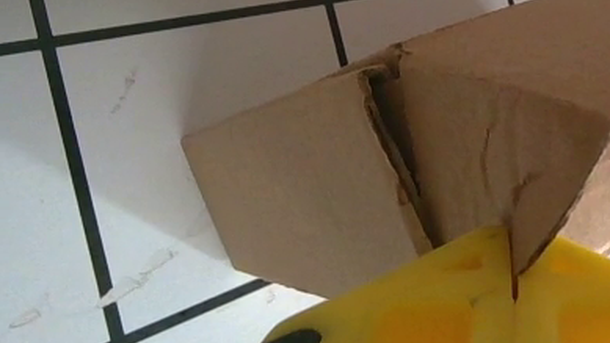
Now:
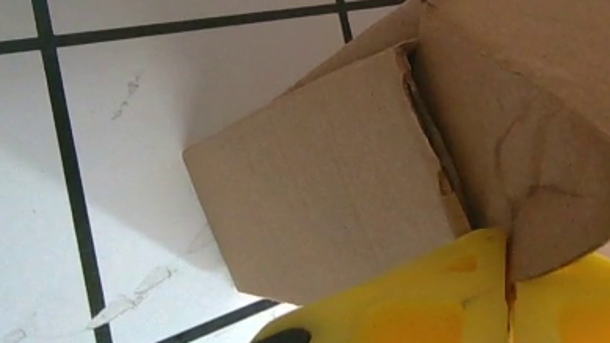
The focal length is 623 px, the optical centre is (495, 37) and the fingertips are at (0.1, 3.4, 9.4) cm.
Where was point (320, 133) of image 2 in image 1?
[298, 140]
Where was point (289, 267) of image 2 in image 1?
[279, 253]
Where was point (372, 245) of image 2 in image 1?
[346, 240]
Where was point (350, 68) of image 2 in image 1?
[321, 85]
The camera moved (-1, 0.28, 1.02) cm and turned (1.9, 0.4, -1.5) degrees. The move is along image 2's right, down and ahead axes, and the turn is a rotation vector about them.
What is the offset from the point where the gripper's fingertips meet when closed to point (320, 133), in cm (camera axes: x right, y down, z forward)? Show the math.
In image 1: (298, 140)
Lens distortion: small
Without the rotation = (298, 140) rotated by (-1.9, -0.4, 1.5) degrees = (289, 156)
Shift in x = 289 - 320 = -31 px
Pixels from centre = 289 - 495 = -206 px
Depth = (focal length · move right - pixels from centre · move ahead) / shift = (623 · (-1) - (-206) · 1.02) / (-31) = (-623 - (-210.12)) / (-31) = -412.88 / (-31) = 13.3 cm
Right of the camera = (x - centre x) · depth / focal length = (320 - 495) · 13.3 / 623 = -3.7 cm
Down from the camera = (y - centre y) · depth / focal length = (133 - 37) · 13.3 / 623 = 2.0 cm
Offset = (right, down, depth) - fingertips = (-3.7, 2.0, 13.3) - (0.1, 3.4, 9.4) = (-3.8, -1.4, 3.9) cm
Between the fingers? no
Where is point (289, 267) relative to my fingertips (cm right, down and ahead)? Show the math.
In image 1: (279, 253)
Lens distortion: small
Without the rotation = (279, 253) rotated by (-1.9, -0.4, 1.5) degrees = (266, 271)
Shift in x = 266 - 289 = -23 px
Pixels from centre = 266 - 495 = -229 px
Depth = (focal length · move right - pixels from centre · move ahead) / shift = (623 · (-1) - (-229) · 1.02) / (-23) = (-623 - (-233.58)) / (-23) = -389.42 / (-23) = 16.9 cm
Right of the camera = (x - centre x) · depth / focal length = (289 - 495) · 16.9 / 623 = -5.6 cm
Down from the camera = (y - centre y) · depth / focal length = (267 - 37) · 16.9 / 623 = 6.2 cm
Offset = (right, down, depth) - fingertips = (-5.6, 6.2, 16.9) - (0.1, 3.4, 9.4) = (-5.7, 2.8, 7.5) cm
Between the fingers? no
